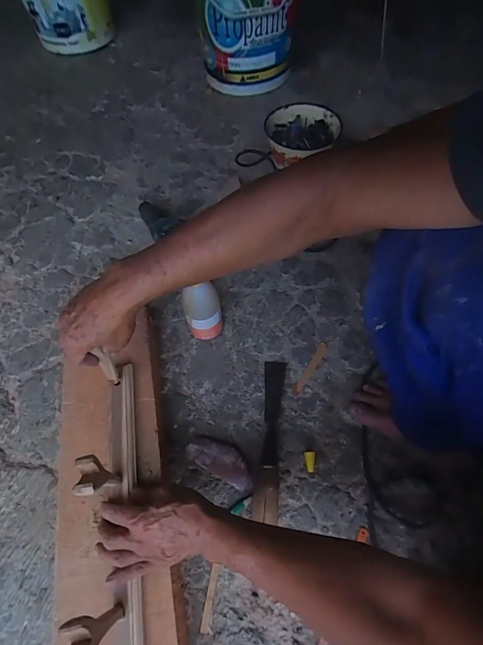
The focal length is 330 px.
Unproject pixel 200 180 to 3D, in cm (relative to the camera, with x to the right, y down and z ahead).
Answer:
(-10.8, -35.1, 88.8)

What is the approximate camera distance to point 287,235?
0.329 meters

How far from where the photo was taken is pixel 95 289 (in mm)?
362

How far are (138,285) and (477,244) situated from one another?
291mm

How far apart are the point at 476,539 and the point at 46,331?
0.815 meters

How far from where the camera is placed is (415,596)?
9.19 inches

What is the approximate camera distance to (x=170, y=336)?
65.1 cm

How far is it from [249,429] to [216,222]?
1.187ft

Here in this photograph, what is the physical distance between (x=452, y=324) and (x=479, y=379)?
0.070 metres

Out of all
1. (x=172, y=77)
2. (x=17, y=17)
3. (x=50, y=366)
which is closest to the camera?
(x=50, y=366)

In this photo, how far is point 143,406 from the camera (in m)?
0.516

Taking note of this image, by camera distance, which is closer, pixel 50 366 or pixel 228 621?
pixel 228 621

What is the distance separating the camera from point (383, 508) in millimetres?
489

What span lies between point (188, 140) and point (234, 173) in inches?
7.92

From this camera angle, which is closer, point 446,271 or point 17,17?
point 446,271

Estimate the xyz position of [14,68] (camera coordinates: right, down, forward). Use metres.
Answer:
(-0.746, -0.812, 1.162)

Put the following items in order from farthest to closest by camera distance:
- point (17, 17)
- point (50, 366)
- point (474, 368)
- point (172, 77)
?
point (17, 17) > point (172, 77) > point (50, 366) > point (474, 368)

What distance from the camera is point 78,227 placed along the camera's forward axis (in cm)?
80.3

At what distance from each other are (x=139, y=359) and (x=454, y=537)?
557 millimetres

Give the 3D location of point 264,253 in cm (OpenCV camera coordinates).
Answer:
(2.2, -6.5, 34.2)

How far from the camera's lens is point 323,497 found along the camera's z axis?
1.623ft

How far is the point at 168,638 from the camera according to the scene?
14.04 inches

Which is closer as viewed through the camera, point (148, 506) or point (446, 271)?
point (446, 271)
